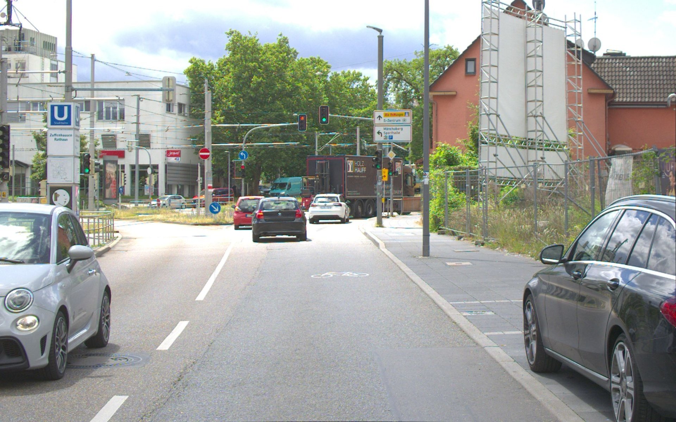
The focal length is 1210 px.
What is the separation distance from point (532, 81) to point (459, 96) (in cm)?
2183

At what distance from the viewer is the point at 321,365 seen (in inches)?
439

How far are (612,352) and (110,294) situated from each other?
6141 mm

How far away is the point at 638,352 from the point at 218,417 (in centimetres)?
312

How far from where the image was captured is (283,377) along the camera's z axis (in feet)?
34.5

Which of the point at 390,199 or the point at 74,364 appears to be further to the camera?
the point at 390,199

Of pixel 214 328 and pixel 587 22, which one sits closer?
pixel 214 328

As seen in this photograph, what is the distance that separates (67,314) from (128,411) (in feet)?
5.47

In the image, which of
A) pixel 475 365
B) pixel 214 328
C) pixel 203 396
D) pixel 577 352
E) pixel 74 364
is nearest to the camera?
pixel 577 352

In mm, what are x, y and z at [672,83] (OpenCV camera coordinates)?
(18676, -6808, 66890)

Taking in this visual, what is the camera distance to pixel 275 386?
32.9 feet

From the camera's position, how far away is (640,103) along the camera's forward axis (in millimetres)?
66296

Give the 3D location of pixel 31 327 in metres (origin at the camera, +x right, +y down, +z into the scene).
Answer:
(-2.50, 0.99, 9.88)

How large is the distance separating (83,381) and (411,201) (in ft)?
215

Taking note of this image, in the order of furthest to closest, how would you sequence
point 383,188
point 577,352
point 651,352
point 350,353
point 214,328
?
point 383,188 → point 214,328 → point 350,353 → point 577,352 → point 651,352

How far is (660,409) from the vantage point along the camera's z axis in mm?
6701

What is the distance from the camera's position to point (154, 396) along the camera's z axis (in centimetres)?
948

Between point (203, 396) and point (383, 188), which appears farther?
point (383, 188)

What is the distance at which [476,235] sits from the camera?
35758 millimetres

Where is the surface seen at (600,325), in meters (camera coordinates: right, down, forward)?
(1.74, 0.78, 7.91)

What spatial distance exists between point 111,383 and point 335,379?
1911 mm

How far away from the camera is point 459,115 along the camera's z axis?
62.6 meters

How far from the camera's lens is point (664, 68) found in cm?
6774
